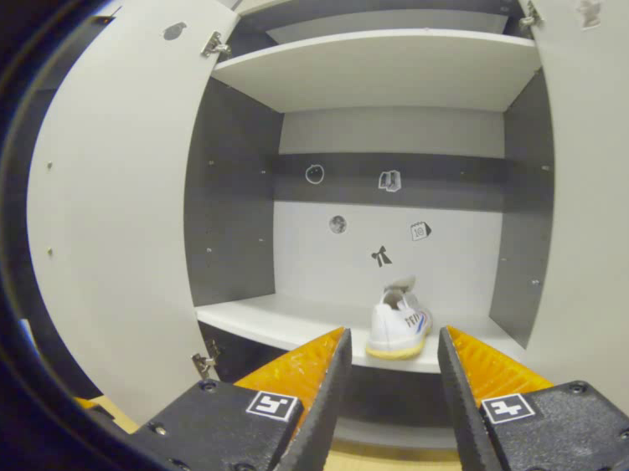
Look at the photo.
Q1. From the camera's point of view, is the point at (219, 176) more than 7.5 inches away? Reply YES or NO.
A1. YES

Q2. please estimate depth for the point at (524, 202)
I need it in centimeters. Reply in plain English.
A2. In camera coordinates, the point at (524, 202) has a depth of 30.6 centimeters.

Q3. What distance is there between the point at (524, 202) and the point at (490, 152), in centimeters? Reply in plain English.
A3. The segment joining the point at (524, 202) and the point at (490, 152) has a length of 16.4 centimeters.

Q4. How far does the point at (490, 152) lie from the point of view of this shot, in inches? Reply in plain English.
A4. From the viewpoint of this photo, the point at (490, 152) is 16.0 inches away.

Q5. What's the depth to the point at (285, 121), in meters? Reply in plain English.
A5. Along the camera's viewing axis, the point at (285, 121) is 0.586 meters out.

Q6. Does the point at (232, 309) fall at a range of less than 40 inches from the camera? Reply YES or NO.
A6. YES

